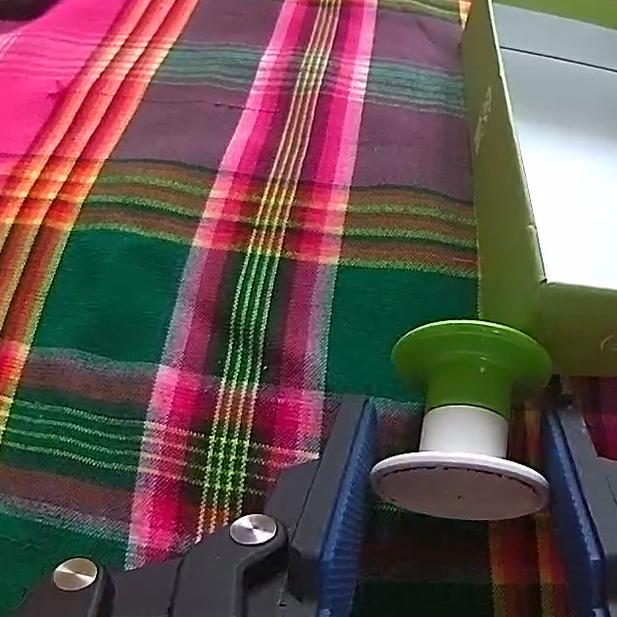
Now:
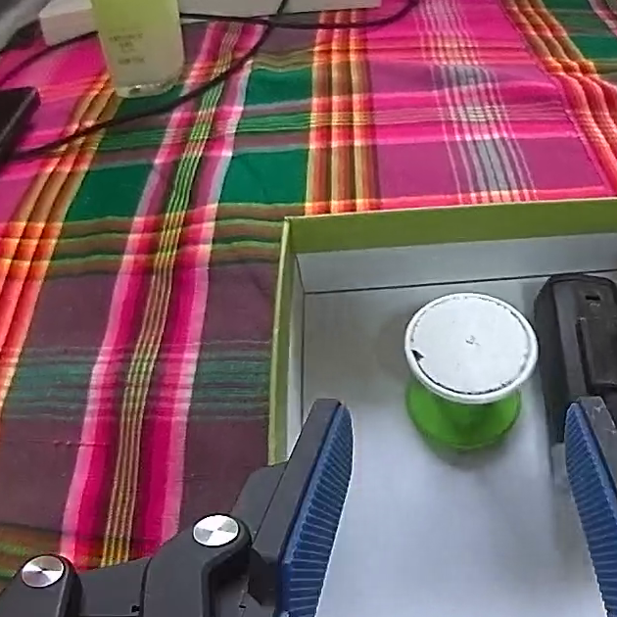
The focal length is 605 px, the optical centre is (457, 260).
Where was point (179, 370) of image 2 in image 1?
[352, 69]
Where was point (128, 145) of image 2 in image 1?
out of view
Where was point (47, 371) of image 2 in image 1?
[207, 55]
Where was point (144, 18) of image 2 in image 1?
out of view
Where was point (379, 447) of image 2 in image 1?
[539, 149]
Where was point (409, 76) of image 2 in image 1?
out of view
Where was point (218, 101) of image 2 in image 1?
out of view
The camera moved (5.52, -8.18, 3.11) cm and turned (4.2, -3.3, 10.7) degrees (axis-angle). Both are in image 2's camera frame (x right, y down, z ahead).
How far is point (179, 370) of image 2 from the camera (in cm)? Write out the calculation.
Match in image 1: (352, 69)
Lens distortion: too large to triangulate
Depth by eye ≈ 18.1 cm
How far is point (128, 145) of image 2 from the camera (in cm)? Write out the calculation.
Match in image 1: out of view, so can't triangulate
Depth by eye ≈ 26.3 cm
